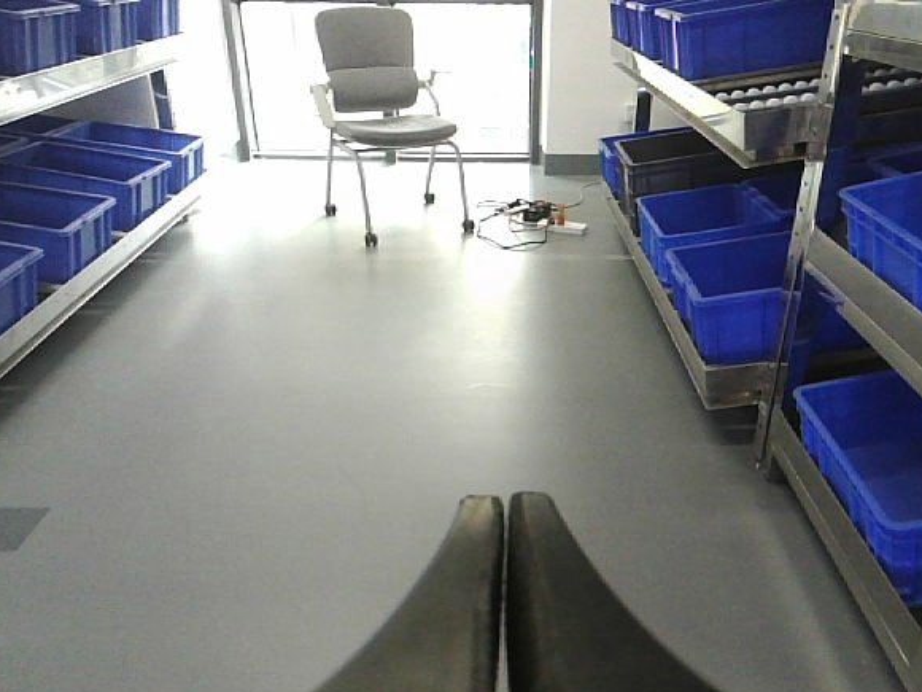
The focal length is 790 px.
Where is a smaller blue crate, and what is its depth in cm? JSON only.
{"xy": [21, 271], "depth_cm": 198.0}
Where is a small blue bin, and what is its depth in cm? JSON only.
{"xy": [35, 31], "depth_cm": 208.8}
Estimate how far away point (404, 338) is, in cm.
247.9
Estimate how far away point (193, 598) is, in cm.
144.1
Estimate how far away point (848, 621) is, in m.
1.375
